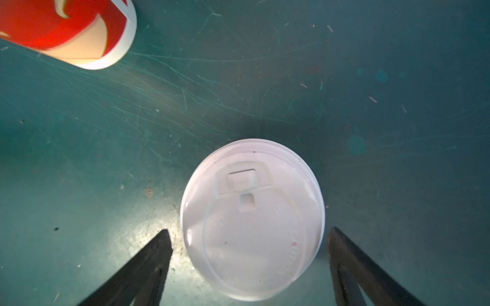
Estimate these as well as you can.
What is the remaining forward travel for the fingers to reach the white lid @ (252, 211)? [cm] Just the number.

1.3

